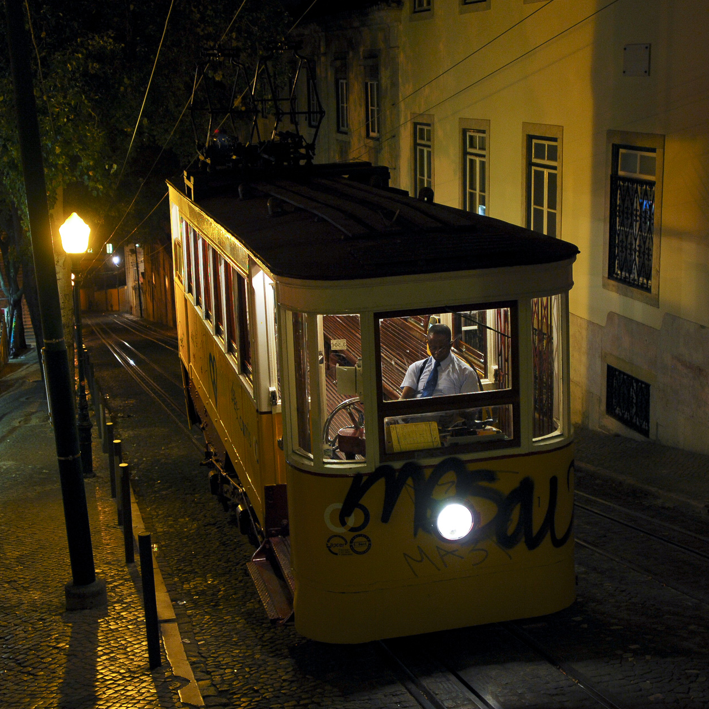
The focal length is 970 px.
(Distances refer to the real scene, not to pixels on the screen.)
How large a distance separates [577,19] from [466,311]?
734cm

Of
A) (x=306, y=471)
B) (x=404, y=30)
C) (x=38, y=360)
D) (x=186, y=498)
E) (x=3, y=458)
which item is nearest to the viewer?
(x=306, y=471)

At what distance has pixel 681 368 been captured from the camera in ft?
32.0

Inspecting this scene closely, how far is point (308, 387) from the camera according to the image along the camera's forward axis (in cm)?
543

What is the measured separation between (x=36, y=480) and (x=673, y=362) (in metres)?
7.23

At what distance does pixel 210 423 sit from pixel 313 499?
513cm

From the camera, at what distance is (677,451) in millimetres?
9911

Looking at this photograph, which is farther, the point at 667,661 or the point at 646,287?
the point at 646,287

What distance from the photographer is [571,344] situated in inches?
489

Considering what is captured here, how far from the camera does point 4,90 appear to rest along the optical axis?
52.2 feet

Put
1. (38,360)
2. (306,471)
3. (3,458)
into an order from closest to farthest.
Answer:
(306,471) < (3,458) < (38,360)

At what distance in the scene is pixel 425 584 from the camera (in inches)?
216

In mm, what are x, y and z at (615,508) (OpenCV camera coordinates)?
(2283, 1344, 8433)

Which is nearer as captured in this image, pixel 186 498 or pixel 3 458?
pixel 186 498

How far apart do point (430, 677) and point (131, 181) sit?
2497cm

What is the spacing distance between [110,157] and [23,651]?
1470 centimetres

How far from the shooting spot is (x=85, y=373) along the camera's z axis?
15305 millimetres

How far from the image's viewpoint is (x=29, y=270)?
83.0ft

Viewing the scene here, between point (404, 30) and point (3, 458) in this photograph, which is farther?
point (404, 30)

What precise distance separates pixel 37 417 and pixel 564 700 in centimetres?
1386

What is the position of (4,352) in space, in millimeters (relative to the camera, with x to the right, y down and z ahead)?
(-10304, -58, 28420)

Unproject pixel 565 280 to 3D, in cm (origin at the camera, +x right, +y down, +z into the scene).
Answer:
(121, -42, 552)

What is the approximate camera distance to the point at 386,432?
17.6ft
